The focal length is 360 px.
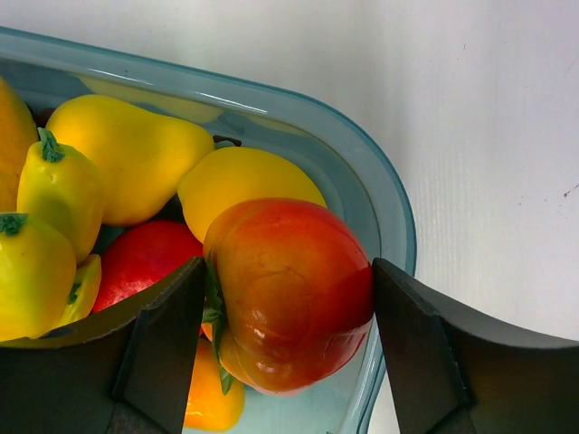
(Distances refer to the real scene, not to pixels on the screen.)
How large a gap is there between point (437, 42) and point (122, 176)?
200 mm

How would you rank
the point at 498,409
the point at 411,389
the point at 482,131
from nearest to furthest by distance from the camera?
the point at 498,409
the point at 411,389
the point at 482,131

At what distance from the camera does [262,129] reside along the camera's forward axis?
21.3 centimetres

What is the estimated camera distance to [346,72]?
0.223 m

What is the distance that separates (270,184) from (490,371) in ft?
0.463

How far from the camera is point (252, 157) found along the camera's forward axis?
0.194 metres

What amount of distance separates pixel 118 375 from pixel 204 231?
12.6cm

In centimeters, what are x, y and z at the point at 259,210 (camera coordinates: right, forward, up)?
(-1.3, 13.2, 0.4)

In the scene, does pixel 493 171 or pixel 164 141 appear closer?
pixel 164 141

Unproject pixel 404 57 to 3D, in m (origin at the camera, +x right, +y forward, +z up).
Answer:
(0.069, 0.218, 0.102)

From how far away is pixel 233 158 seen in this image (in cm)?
19.3

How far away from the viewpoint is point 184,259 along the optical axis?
19.9cm

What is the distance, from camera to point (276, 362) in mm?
114

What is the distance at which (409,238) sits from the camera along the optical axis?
0.528ft

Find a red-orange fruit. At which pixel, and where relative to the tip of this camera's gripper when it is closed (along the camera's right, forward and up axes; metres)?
(289, 298), offset (0.001, -0.037, -0.005)

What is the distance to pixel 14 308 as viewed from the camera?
116 millimetres

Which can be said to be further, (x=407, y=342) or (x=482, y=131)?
(x=482, y=131)

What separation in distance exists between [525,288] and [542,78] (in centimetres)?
13.7
